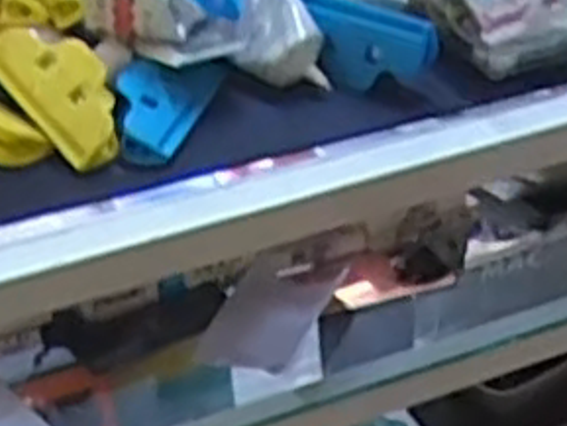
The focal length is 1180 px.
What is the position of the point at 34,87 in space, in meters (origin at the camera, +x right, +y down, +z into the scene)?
(-0.131, -0.065, 0.629)

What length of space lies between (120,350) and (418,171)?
303mm

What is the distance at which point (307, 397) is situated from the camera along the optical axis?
2.483 ft

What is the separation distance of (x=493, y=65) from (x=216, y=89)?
0.520 ft

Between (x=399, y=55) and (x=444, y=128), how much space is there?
0.163 ft

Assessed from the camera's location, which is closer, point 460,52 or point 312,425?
point 460,52

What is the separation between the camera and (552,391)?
1.078m

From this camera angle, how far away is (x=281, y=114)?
0.664m

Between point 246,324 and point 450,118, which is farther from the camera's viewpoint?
point 246,324

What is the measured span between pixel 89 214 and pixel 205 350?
251mm

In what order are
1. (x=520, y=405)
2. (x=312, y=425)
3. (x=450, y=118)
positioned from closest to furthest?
(x=450, y=118) → (x=312, y=425) → (x=520, y=405)

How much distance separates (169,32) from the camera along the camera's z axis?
2.138ft

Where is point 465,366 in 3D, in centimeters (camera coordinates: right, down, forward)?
(12.5, 10.4, 79.7)

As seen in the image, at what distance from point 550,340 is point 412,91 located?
25.6 centimetres

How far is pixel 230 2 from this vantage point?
662mm

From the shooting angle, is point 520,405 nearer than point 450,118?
No

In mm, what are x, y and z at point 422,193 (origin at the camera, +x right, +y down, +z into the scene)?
(75, -10, 639)

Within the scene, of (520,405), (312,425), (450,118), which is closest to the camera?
(450,118)

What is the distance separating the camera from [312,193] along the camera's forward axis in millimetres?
602

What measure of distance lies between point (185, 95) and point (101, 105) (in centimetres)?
5.2

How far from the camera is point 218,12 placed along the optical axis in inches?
26.21

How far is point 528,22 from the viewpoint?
676 millimetres

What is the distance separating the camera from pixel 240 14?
663 mm
